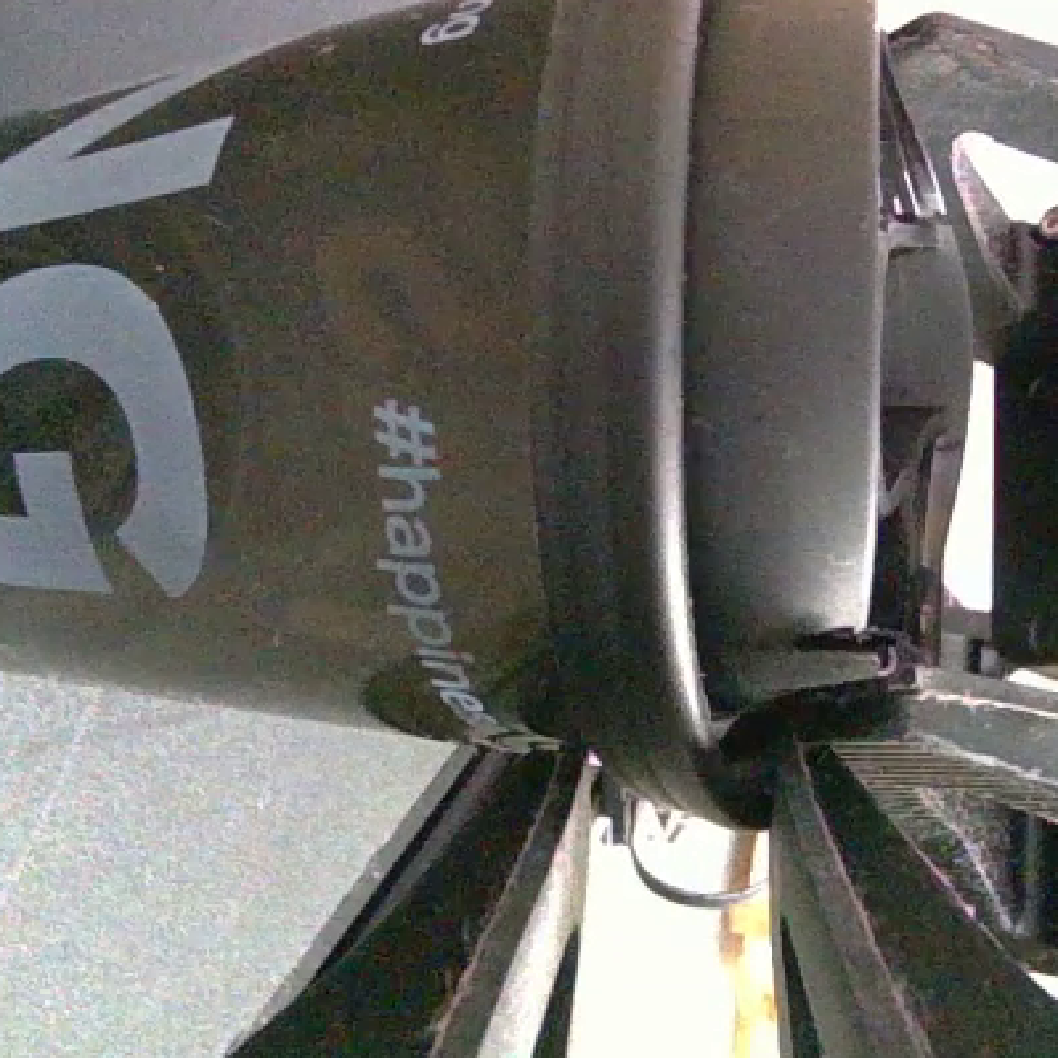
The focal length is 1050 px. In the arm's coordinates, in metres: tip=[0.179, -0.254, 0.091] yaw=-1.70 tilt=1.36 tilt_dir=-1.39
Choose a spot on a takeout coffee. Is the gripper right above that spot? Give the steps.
Takeout coffee: pixel (322, 330)
Where the gripper would land: (675, 806)
Gap right in the picture ~ -0.015 m
Gap up in the picture ~ 0.043 m
Picture right, in the arm's axes = (cos(yaw), sin(yaw)) = (cos(-1.70), sin(-1.70)) = (-0.129, -0.992)
Picture up, in the arm's axes = (-sin(yaw), cos(yaw)) = (0.992, -0.129)
Move = gap right * picture right + gap up * picture up = -0.015 * (-0.129, -0.992) + 0.043 * (0.992, -0.129) = (0.045, 0.009) m
New position = tip + move = (0.179, -0.254) + (0.045, 0.009) = (0.224, -0.245) m
Length of the move = sqrt(0.045**2 + 0.009**2) = 0.046 m
Lined up (within 0.02 m)? 0.046 >= 0.02, so no
